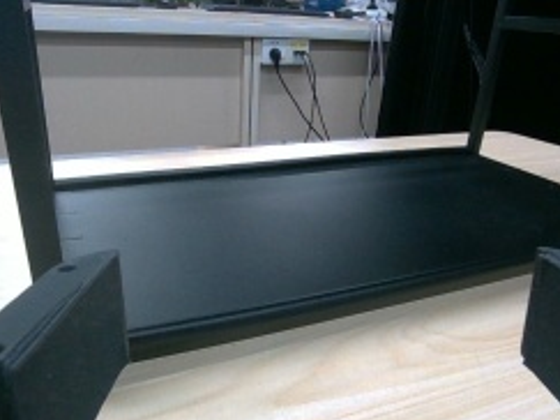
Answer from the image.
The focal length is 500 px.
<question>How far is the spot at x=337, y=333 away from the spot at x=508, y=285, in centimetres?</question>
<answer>~10.3 centimeters.</answer>
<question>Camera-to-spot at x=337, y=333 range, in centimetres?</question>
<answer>~20.3 centimeters.</answer>
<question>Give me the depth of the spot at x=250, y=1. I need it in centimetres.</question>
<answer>~184.5 centimeters.</answer>
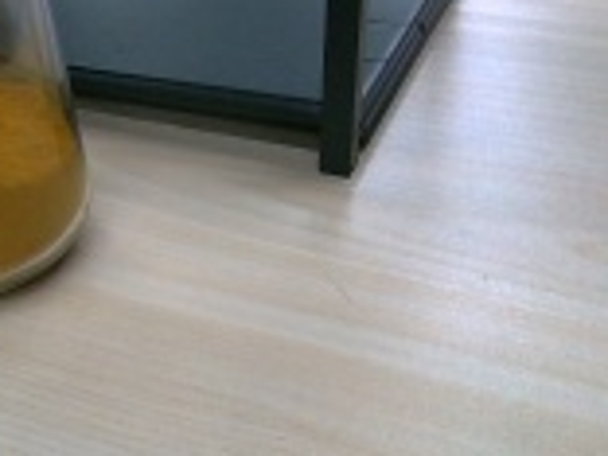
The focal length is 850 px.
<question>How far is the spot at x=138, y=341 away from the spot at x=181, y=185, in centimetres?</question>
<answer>~6.6 centimeters.</answer>
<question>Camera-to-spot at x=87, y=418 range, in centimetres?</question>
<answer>~16.5 centimeters.</answer>
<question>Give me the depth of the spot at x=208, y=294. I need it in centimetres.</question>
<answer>~19.8 centimeters.</answer>
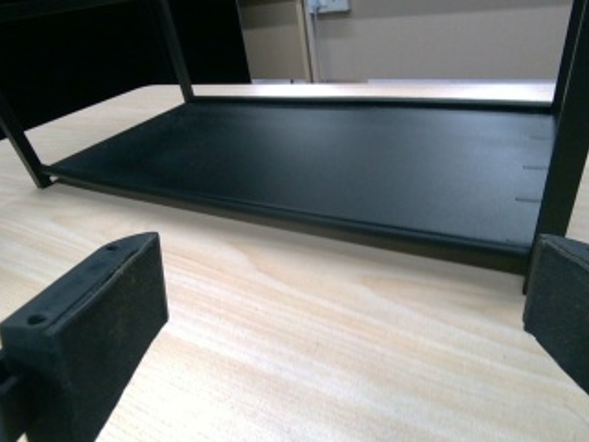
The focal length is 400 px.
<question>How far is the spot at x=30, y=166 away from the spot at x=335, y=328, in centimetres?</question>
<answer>~30.5 centimeters.</answer>
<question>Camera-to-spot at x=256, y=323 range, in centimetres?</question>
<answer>~17.5 centimeters.</answer>
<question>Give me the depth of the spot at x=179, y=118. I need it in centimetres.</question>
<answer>~42.8 centimeters.</answer>
